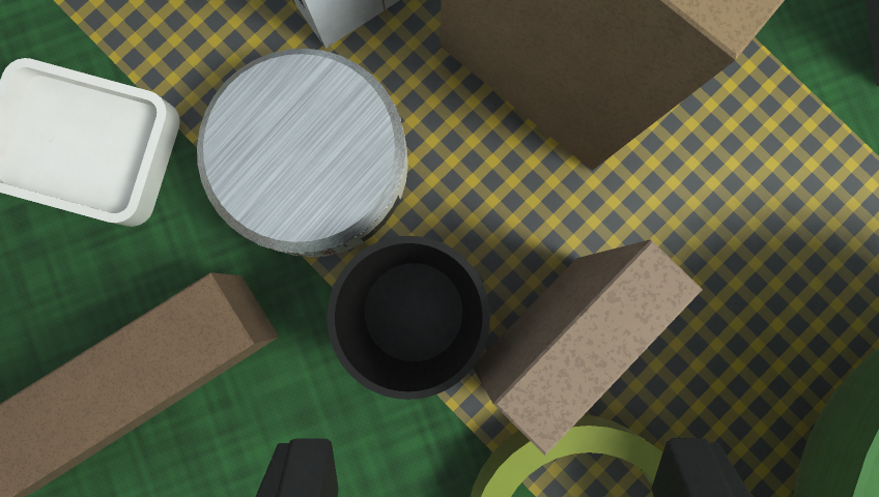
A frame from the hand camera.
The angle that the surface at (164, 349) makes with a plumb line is 90°.
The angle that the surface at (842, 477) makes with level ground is 84°.
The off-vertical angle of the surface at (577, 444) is 90°.
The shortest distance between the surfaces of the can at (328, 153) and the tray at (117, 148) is 0.023 meters.
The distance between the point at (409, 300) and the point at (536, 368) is 0.102 meters.
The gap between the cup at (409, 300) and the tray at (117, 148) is 0.102 meters.
